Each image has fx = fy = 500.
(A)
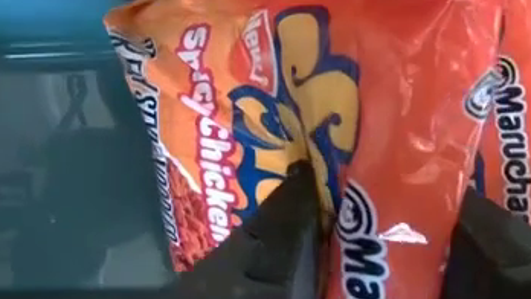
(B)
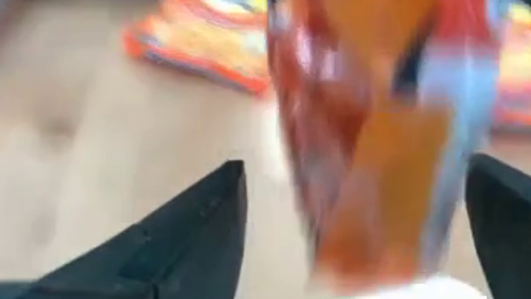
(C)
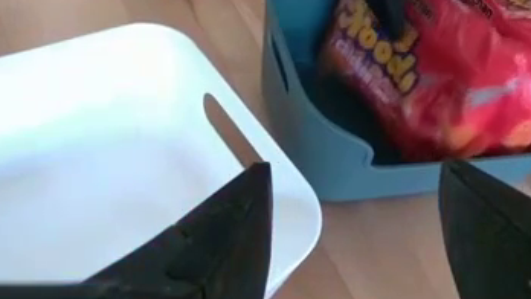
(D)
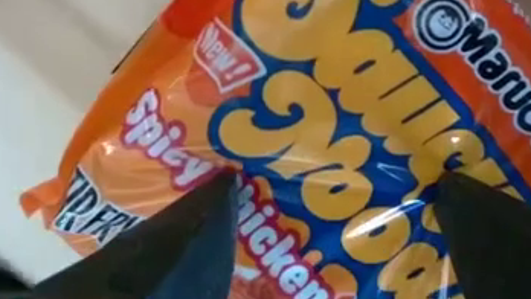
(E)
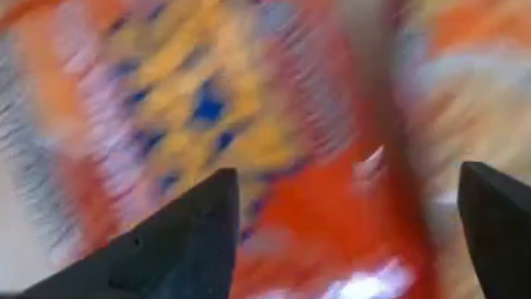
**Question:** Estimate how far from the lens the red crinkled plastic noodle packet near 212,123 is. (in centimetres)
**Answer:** About 14.7 cm.

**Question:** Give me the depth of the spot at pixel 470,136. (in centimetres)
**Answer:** About 13.3 cm.

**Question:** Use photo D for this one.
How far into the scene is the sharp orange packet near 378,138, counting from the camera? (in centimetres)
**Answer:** About 9.8 cm.

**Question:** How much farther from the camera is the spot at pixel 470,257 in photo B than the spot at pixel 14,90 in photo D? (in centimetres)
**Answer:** 19.4 cm.

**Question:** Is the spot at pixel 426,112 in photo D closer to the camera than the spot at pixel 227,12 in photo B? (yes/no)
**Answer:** Yes.

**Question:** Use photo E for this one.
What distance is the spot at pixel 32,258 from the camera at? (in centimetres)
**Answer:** About 20.7 cm.

